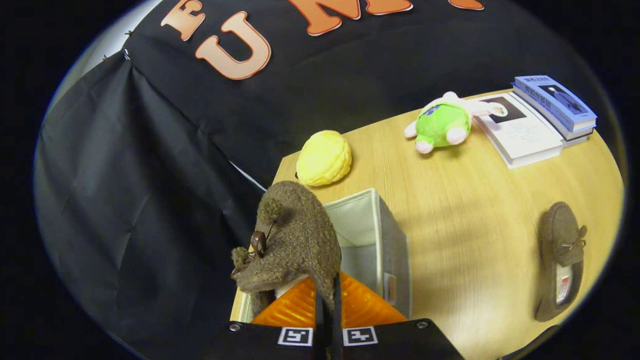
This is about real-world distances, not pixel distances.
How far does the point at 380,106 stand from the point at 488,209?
53.0 cm

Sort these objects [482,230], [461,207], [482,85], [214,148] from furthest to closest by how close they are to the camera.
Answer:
[214,148] > [482,85] > [461,207] > [482,230]

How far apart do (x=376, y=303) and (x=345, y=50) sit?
70.1 cm

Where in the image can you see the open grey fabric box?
(389, 237)

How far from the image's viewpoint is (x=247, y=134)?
883 millimetres

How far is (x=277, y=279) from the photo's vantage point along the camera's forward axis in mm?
116

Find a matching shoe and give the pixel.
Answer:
(560,258)

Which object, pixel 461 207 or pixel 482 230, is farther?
pixel 461 207

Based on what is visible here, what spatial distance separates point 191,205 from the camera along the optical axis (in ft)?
2.583

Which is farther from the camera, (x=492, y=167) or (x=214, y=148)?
(x=214, y=148)

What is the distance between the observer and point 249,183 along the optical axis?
1.030m

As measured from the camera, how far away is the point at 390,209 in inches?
15.87

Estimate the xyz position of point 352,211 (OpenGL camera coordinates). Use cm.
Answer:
(4.4, -4.9, -26.8)

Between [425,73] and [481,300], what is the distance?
69.7cm

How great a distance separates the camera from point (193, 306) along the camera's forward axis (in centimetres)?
61.0

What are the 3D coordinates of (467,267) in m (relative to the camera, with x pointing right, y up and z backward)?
(0.233, -0.156, -0.232)

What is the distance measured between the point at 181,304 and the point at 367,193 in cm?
98.0

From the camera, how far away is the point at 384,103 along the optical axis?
64.1 centimetres

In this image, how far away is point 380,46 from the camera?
480 mm

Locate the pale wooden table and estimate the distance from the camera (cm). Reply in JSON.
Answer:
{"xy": [473, 206], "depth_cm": 29.6}
